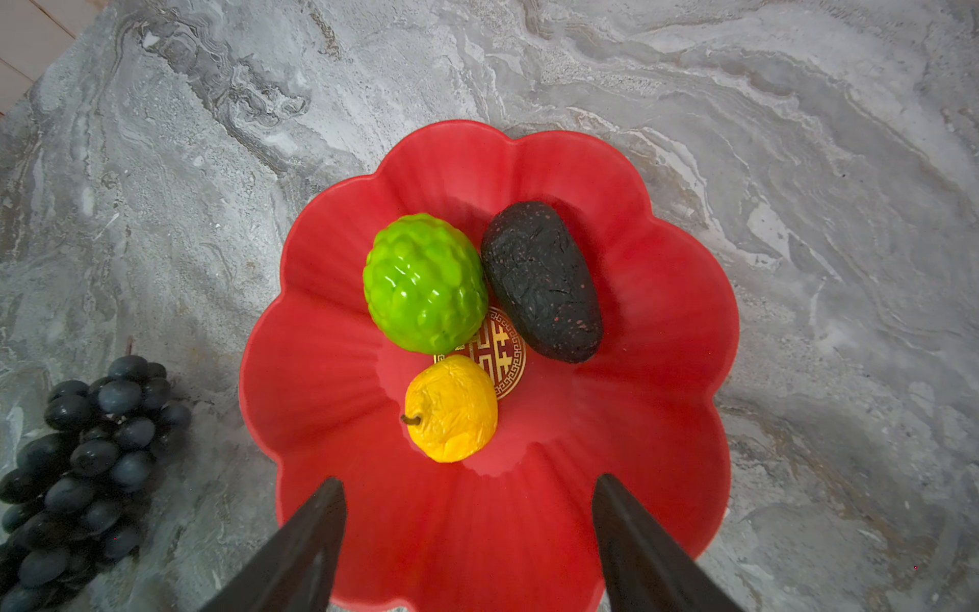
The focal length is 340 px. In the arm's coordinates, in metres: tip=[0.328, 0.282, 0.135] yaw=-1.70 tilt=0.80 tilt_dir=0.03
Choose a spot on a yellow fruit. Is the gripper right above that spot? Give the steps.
Yellow fruit: pixel (449, 409)
Going straight down, the gripper lands at: (495, 453)
Offset right in the picture ≈ -0.017 m
Offset up in the picture ≈ 0.023 m
Picture right, in the arm's axes = (cos(yaw), sin(yaw)) = (cos(-1.70), sin(-1.70)) = (-0.129, -0.992)
Picture up, in the arm's axes = (-sin(yaw), cos(yaw)) = (0.992, -0.129)
Move = offset right × picture right + offset up × picture up = -0.017 × (-0.129, -0.992) + 0.023 × (0.992, -0.129) = (0.025, 0.014) m
Target = tip + move = (0.328, 0.282) + (0.025, 0.014) = (0.353, 0.296) m
Distance to move = √(0.025² + 0.014²) = 0.029 m
Lined up (within 0.02 m)? 0.029 ≥ 0.02, so no
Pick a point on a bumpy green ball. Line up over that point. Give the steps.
Bumpy green ball: pixel (424, 284)
Going straight down, the gripper lands at: (495, 453)
Offset right in the picture ≈ -0.026 m
Offset up in the picture ≈ 0.078 m
Picture right, in the arm's axes = (cos(yaw), sin(yaw)) = (cos(-1.70), sin(-1.70)) = (-0.129, -0.992)
Picture up, in the arm's axes = (-sin(yaw), cos(yaw)) = (0.992, -0.129)
Move = offset right × picture right + offset up × picture up = -0.026 × (-0.129, -0.992) + 0.078 × (0.992, -0.129) = (0.081, 0.016) m
Target = tip + move = (0.328, 0.282) + (0.081, 0.016) = (0.409, 0.298) m
Distance to move = √(0.081² + 0.016²) = 0.083 m
Lined up before moving (within 0.02 m)? 0.083 ≥ 0.02, so no
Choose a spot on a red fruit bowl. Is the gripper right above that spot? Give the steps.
Red fruit bowl: pixel (636, 317)
Going straight down, the gripper lands at: (495, 453)
Offset right in the picture ≈ 0.085 m
Offset up in the picture ≈ 0.069 m
Picture right, in the arm's axes = (cos(yaw), sin(yaw)) = (cos(-1.70), sin(-1.70)) = (-0.129, -0.992)
Picture up, in the arm's axes = (-sin(yaw), cos(yaw)) = (0.992, -0.129)
Move = offset right × picture right + offset up × picture up = 0.085 × (-0.129, -0.992) + 0.069 × (0.992, -0.129) = (0.057, -0.093) m
Target = tip + move = (0.328, 0.282) + (0.057, -0.093) = (0.385, 0.189) m
Distance to move = √(0.057² + (-0.093)²) = 0.109 m
Lined up (within 0.02 m)? 0.109 ≥ 0.02, so no
